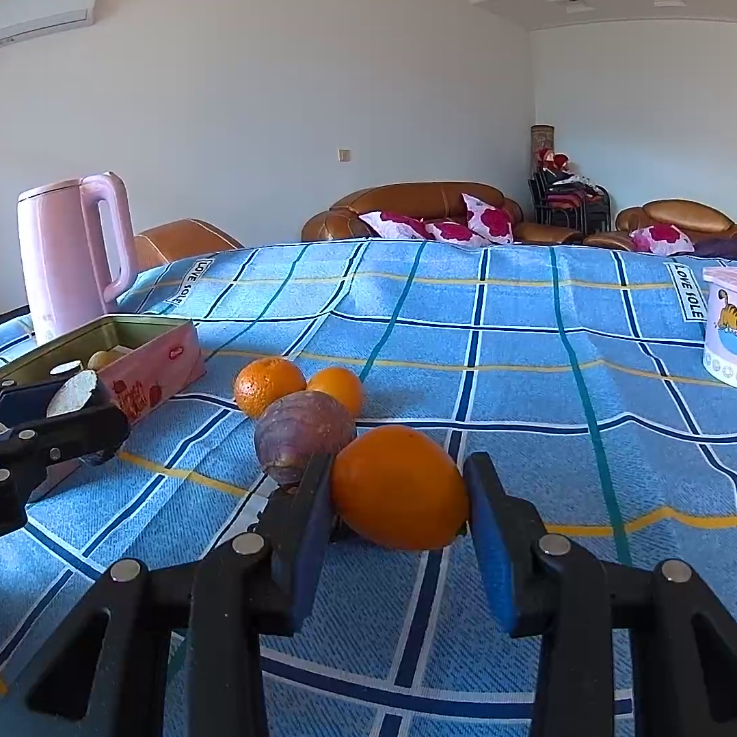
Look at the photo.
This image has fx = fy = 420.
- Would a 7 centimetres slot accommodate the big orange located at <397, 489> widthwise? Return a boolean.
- true
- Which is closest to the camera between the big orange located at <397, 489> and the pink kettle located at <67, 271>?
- the big orange
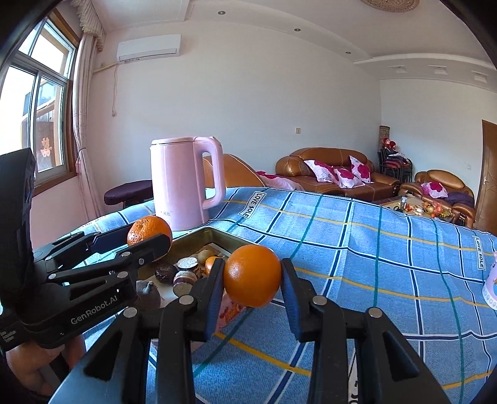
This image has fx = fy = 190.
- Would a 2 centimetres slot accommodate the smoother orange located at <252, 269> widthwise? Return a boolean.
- false
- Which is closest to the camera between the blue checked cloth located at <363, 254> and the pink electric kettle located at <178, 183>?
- the blue checked cloth
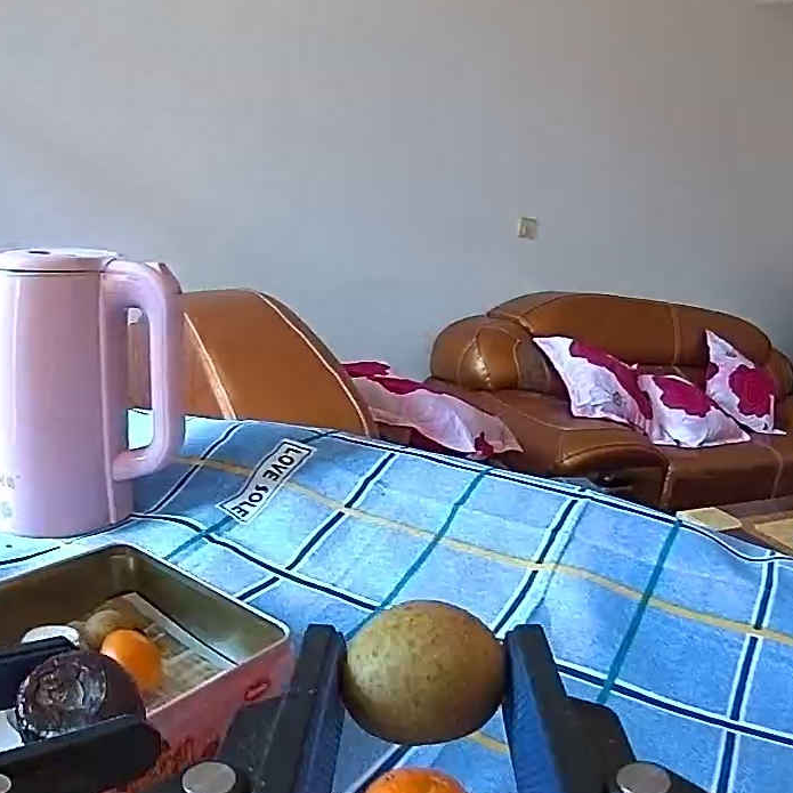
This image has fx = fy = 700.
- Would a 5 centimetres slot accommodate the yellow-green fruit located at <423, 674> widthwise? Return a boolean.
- true
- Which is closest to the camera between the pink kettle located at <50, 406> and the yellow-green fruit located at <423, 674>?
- the yellow-green fruit
